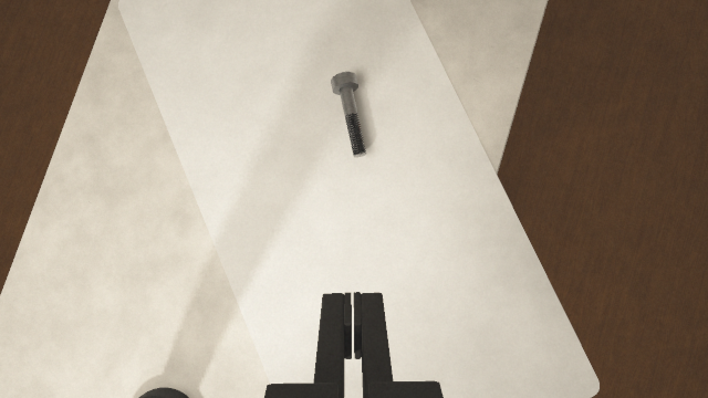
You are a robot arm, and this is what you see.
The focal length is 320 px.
Relative to the end effector, pixel <186, 366> falls on the left.
Along the camera's viewing axis, the bolt is 36.0 cm out.
In the tool frame, pixel <430, 330> is offset from the fingertips by 8.9 cm to the right, 20.6 cm down and 16.1 cm forward.
Compared with the jaws, pixel <471, 226> is off to the right.
Ignoring sideways offset, pixel <471, 226> is ahead of the fingertips along the tool axis by 22.1 cm.
The off-center distance of the bolt from the gripper centerline is 0.5 cm to the left.
